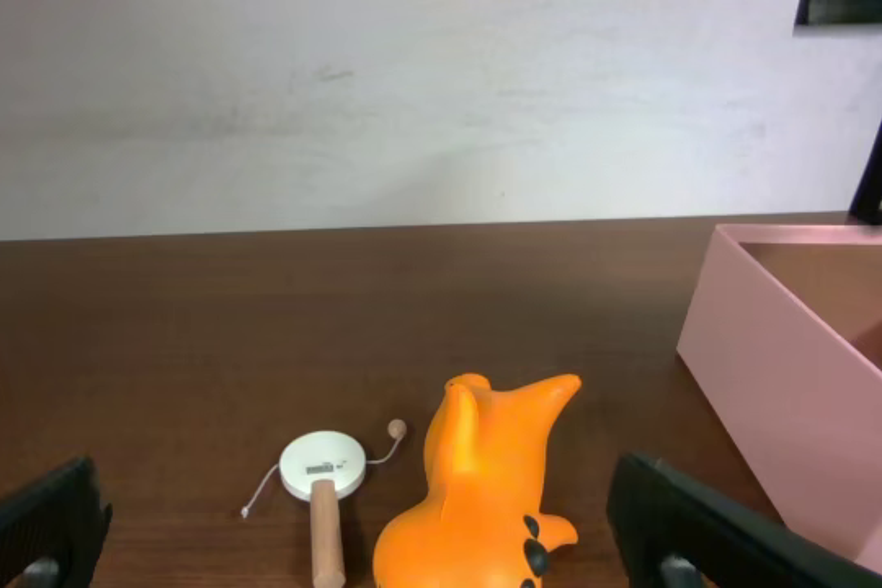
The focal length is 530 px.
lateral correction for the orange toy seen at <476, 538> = right
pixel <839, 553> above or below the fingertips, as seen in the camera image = below
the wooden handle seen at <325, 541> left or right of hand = left
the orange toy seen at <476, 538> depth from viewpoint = 0.207 m
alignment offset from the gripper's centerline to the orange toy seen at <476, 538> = right by 0.045 m, down by 0.104 m
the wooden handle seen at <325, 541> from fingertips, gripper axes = left by 0.017 m, down by 0.148 m, forward by 0.107 m
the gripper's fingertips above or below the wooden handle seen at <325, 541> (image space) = above
